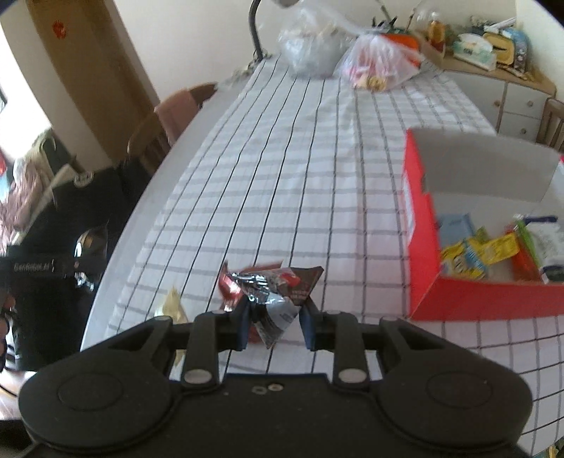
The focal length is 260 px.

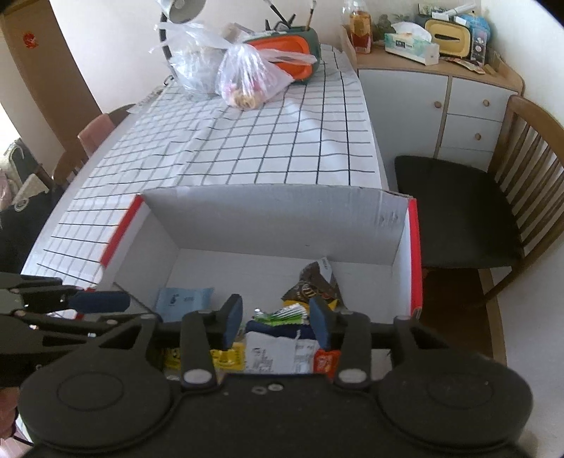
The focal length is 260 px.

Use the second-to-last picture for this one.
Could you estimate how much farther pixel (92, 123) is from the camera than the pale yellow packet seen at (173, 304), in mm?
1375 millimeters
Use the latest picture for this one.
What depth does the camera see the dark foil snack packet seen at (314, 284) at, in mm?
237 millimeters
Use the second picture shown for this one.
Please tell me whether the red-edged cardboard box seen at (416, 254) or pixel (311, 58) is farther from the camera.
pixel (311, 58)
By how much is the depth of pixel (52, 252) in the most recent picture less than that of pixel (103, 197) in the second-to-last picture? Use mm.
267 millimeters
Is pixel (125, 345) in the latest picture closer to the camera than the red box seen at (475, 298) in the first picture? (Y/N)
Y
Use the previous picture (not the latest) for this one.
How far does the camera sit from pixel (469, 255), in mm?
250 millimeters
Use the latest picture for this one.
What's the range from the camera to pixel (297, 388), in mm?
54 millimeters
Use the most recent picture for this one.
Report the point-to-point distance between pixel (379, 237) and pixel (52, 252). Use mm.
619 millimeters
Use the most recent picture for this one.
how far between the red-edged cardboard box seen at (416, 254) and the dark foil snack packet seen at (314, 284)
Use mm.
102 millimeters
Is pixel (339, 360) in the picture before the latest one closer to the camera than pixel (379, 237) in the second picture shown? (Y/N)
Y
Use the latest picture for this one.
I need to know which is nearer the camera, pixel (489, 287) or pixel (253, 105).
pixel (253, 105)
